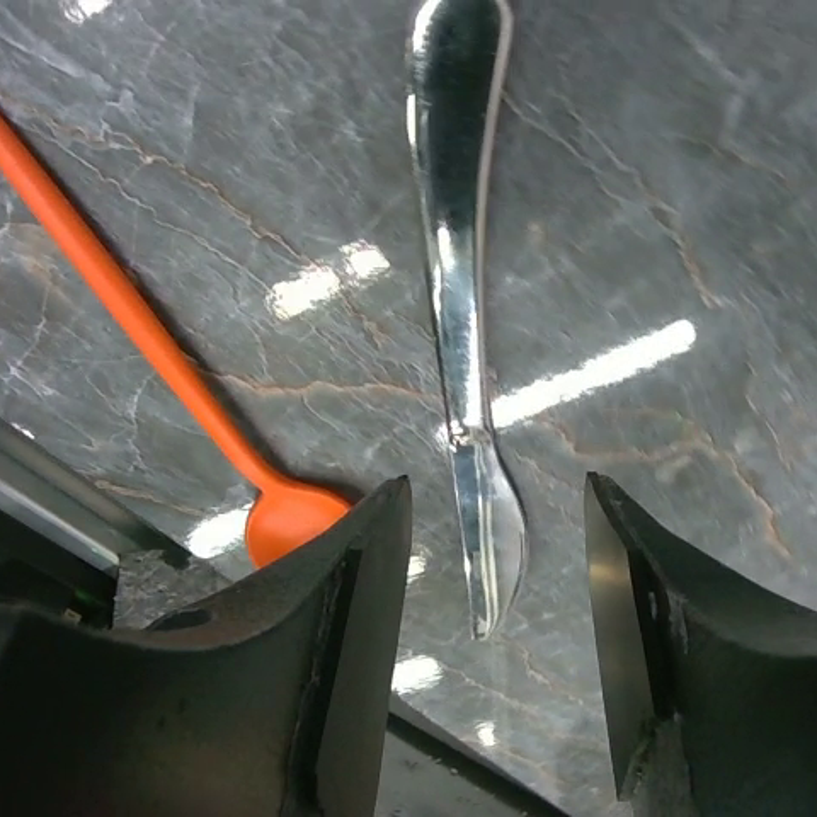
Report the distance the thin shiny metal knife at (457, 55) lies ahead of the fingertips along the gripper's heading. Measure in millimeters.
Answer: 54
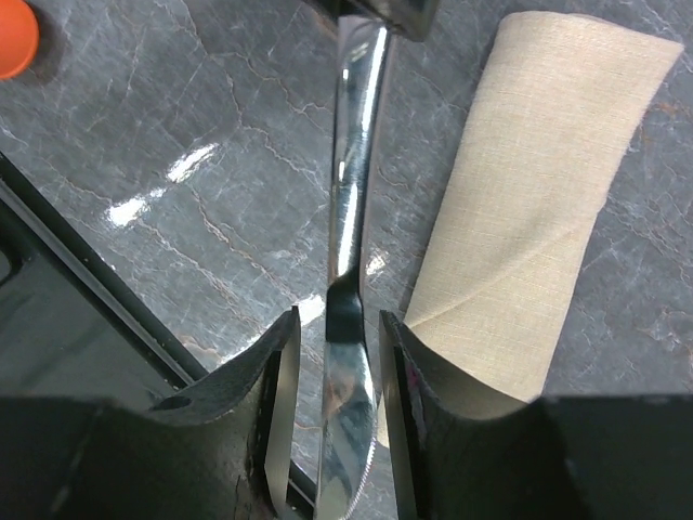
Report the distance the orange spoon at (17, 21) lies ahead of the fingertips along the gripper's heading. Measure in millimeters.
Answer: 142
